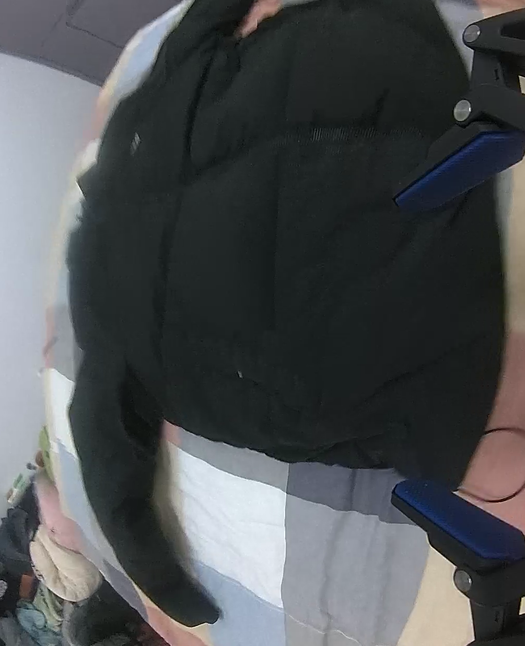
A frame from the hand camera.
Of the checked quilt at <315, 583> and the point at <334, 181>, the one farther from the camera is the checked quilt at <315, 583>.
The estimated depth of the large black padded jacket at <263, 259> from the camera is twenty-four centimetres.
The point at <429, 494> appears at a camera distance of eight centimetres.
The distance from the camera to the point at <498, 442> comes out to seventeen centimetres.
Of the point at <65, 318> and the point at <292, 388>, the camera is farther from the point at <65, 318>.
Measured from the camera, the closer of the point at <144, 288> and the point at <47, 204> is the point at <144, 288>.
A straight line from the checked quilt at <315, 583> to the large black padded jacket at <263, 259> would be thirty-two centimetres long.
